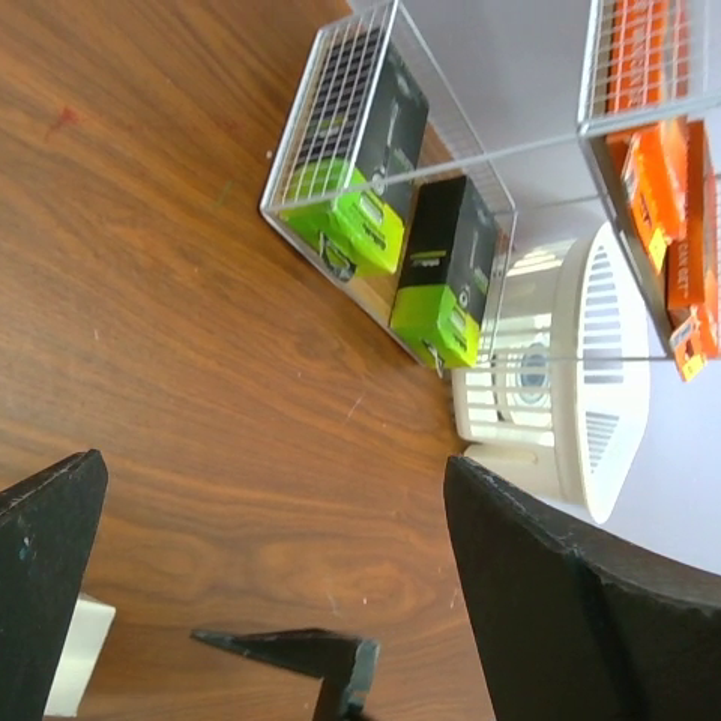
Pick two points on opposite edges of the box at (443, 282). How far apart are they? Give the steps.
Physical size ≈ 20.2 cm
Edge pixels: (429, 363), (464, 176)
Size in the image = √((464 − 429)² + (363 − 176)²) = 190 px
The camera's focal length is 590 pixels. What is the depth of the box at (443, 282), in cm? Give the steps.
Distance = focal length × physical size / size in the image = 590 × 20.2 / 190 = 62.7 cm
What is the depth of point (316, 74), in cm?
49.5
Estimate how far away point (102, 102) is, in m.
0.357
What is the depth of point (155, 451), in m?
0.387
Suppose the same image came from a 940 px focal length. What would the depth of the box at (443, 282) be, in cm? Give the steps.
Distance = focal length × physical size / size in the image = 940 × 20.2 / 190 = 99.9 cm
